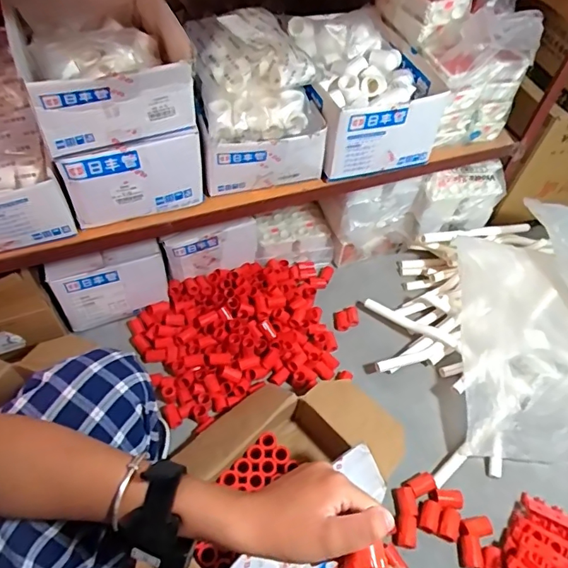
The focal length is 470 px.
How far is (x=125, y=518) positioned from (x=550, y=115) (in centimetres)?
100.3

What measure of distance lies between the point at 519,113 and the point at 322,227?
452 millimetres

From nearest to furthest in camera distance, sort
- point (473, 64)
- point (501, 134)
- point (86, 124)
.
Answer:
1. point (86, 124)
2. point (473, 64)
3. point (501, 134)

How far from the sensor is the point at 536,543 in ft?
2.501

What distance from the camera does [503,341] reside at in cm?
92.9

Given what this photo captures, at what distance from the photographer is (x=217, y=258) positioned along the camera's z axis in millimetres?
1005

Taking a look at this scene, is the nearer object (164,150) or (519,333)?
(164,150)

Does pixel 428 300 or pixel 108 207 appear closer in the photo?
pixel 108 207

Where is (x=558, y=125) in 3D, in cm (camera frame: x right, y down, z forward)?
(56.5, -32.5, 96.5)

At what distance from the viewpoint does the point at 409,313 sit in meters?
1.039

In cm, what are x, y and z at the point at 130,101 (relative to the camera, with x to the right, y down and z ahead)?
(-19.4, -23.1, 58.6)

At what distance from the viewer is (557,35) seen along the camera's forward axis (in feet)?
3.017

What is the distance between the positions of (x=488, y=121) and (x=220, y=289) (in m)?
0.621

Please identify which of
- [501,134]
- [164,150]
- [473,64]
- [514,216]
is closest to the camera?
[164,150]

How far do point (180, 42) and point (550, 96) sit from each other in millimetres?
674

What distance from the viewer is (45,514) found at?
350mm

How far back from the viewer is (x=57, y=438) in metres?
0.360

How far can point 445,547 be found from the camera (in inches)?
32.03

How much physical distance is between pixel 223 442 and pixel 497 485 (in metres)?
0.493

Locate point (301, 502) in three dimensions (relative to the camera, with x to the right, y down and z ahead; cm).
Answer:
(1.3, 15.9, 35.2)

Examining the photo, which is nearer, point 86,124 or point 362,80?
point 86,124

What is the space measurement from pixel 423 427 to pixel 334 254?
0.417 metres

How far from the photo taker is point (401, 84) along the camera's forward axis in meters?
0.809
